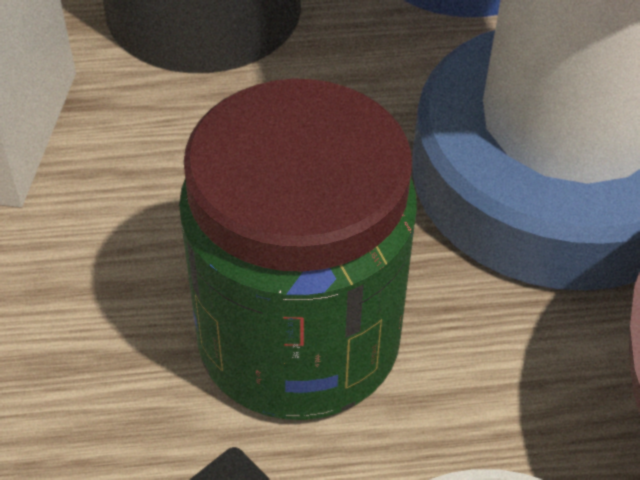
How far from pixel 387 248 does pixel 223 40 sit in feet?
0.587

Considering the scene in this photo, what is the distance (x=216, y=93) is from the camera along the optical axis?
1.520 feet

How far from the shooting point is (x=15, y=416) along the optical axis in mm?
366

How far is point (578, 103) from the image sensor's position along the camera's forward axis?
0.360 m

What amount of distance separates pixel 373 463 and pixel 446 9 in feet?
0.742

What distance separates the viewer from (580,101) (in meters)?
0.359

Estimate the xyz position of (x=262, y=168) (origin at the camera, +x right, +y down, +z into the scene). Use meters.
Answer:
(-0.016, -0.020, 0.308)

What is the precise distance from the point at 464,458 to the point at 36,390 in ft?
0.475

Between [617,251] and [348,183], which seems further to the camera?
[617,251]

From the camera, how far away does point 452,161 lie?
39.3cm

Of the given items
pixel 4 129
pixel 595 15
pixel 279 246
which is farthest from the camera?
pixel 4 129

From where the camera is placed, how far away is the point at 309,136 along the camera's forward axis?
0.316m

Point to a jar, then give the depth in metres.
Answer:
[298, 245], 0.293 metres

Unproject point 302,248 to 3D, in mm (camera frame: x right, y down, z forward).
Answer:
(-5, 2, 294)

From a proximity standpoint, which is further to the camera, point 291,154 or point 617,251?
point 617,251

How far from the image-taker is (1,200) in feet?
1.379

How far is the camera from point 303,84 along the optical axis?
0.329 meters

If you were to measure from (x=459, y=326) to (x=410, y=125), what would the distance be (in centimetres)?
10.0
